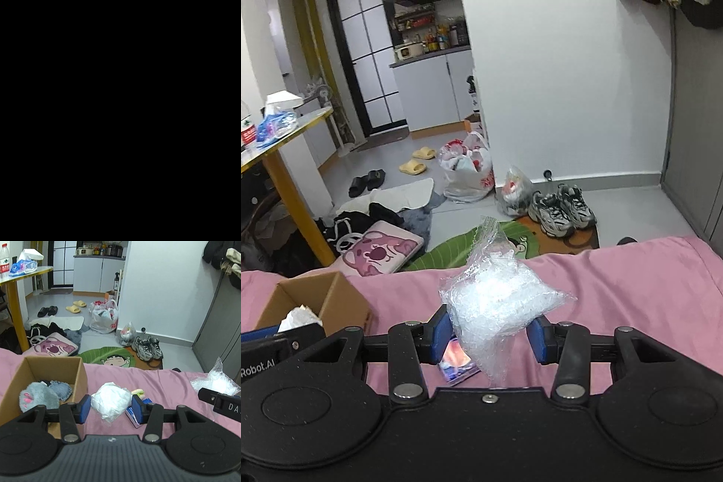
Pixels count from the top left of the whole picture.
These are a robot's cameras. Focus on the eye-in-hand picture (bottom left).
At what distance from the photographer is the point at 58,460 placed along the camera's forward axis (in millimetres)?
41

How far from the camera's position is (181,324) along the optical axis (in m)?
1.315

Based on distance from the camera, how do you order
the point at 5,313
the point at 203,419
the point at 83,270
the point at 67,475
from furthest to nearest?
the point at 83,270, the point at 5,313, the point at 203,419, the point at 67,475

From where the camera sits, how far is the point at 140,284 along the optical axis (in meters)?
1.060

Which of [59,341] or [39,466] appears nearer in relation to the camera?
[39,466]

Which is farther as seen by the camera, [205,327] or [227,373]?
[205,327]

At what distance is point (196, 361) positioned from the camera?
4.343ft

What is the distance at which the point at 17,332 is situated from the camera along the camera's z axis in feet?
2.567

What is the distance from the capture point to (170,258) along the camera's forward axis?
864 millimetres

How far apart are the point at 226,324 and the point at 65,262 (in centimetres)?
287.9

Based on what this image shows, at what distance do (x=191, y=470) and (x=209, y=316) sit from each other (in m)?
1.533

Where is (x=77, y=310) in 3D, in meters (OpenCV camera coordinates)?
(-0.559, -0.675, 1.654)

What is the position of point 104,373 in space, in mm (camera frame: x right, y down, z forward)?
(-47, 36, 397)

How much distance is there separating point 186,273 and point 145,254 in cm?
39.5

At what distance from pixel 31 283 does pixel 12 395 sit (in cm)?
277.8

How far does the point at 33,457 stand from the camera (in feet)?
0.126

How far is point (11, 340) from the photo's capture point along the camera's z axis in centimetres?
89.4

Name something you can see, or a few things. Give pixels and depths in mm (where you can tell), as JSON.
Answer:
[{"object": "blue packet", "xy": [131, 412]}, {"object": "green cartoon mat", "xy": [111, 357], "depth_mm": 1142}, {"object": "yellow-legged table", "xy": [15, 302], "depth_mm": 632}, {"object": "denim heart", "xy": [61, 390], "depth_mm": 305}, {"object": "plush burger", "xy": [138, 391]}, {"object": "grey wardrobe", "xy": [228, 319]}]
